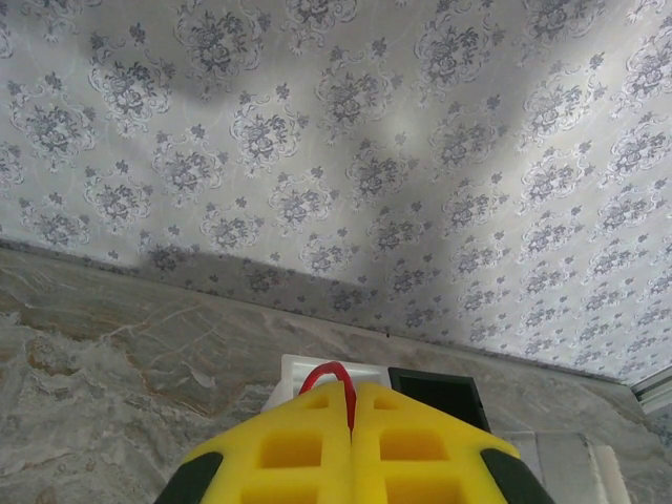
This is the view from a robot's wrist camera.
Q1. Could you check which is nearer to the camera, the black box at (439, 391) or point (446, 440)?
A1. Point (446, 440).

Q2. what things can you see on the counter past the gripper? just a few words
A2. white container, black container, something red and curved, whitish block-like item

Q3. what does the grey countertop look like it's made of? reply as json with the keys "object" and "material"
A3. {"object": "countertop", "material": "marble or marble-look stone"}

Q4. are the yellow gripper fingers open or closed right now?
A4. they look closed or very nearly closed, with their tips together.

Q5. How far is point (404, 118) away from the black box at (439, 391)? No need to be exact.
A5. 0.31 metres.

